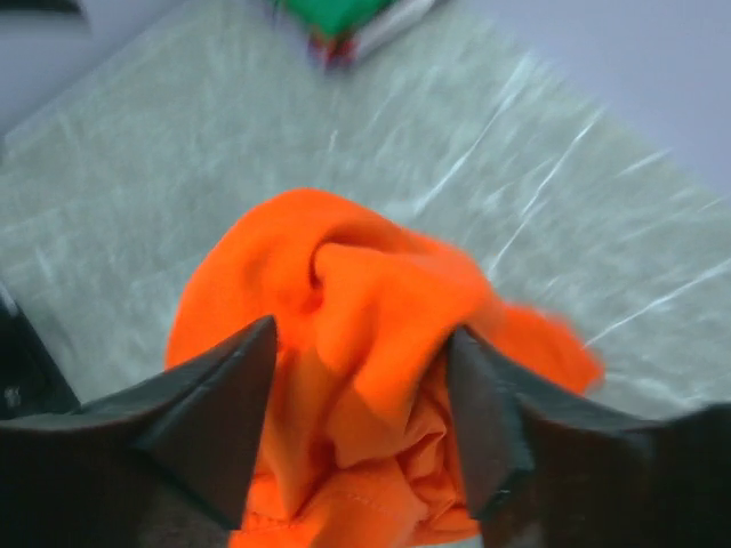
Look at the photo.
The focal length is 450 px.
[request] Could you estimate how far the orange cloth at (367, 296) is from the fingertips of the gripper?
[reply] 1.6 centimetres
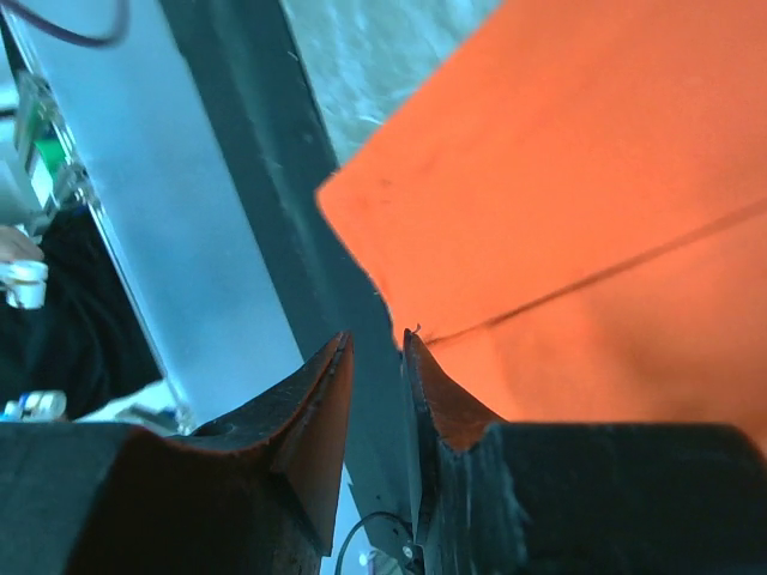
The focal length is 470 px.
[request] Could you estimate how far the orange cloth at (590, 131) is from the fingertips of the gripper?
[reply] 11.6 centimetres
